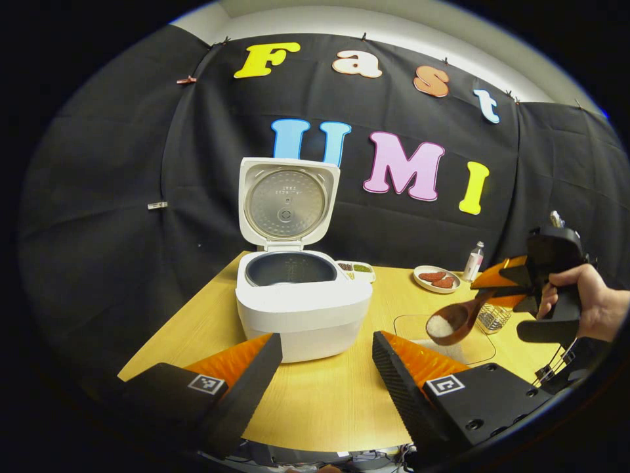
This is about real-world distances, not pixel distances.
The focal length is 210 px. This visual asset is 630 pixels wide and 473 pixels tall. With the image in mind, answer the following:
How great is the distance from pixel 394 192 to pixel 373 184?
97 mm

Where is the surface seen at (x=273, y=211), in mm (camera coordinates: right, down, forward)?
(-104, -72, 512)

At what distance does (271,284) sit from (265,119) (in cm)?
75.9

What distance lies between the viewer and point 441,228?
828 millimetres

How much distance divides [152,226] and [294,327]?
2.781 feet

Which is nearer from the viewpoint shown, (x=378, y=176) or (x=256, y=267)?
(x=256, y=267)

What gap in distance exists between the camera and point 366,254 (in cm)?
88.1

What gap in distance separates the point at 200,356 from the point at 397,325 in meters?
0.469

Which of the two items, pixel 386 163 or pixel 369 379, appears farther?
pixel 386 163

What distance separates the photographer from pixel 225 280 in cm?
62.7

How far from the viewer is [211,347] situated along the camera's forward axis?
1.093ft

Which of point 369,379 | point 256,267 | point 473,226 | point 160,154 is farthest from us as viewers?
point 473,226

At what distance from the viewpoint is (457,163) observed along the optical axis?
74.4cm

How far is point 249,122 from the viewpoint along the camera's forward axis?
76.2 cm

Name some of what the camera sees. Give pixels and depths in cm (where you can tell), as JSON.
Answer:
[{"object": "wooden spoon", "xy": [458, 320]}, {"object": "white rice cooker", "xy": [304, 305], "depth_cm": 27.6}, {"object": "clear rice tray", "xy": [412, 325]}]

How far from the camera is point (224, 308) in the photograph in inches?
18.80

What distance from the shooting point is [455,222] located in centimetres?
81.5

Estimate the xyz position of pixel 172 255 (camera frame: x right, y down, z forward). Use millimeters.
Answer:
(-692, 101, 849)
